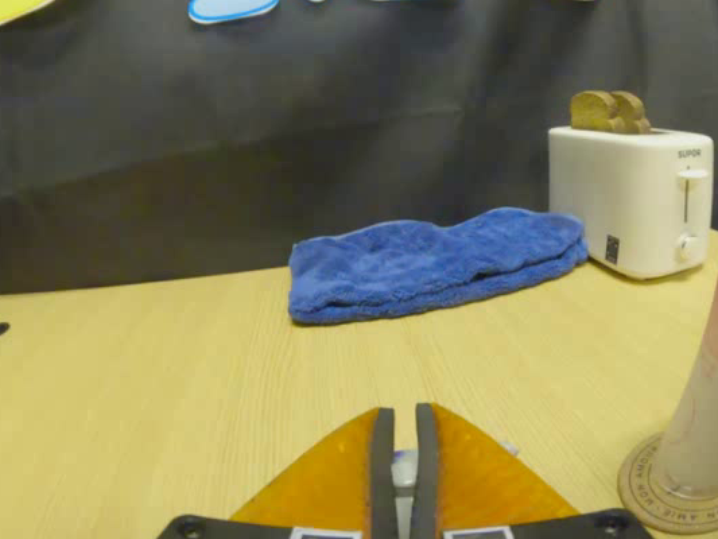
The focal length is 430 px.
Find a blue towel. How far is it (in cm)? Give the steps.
Pixel: (403, 267)
Opposite edges: (293, 281), (583, 245)
Apparent span = √((583 - 293)² + (281 - 245)²) = 292 px
True span ≈ 32.7 cm
Distance from the camera = focal length · true span / apparent span = 430 · 32.7 / 292 = 48.2 cm
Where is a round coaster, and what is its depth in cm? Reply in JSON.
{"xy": [672, 514], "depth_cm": 12.6}
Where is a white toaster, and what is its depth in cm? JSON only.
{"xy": [631, 179], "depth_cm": 37.5}
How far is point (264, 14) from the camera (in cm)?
45.8
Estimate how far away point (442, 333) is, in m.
0.36
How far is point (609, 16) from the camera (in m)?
0.56
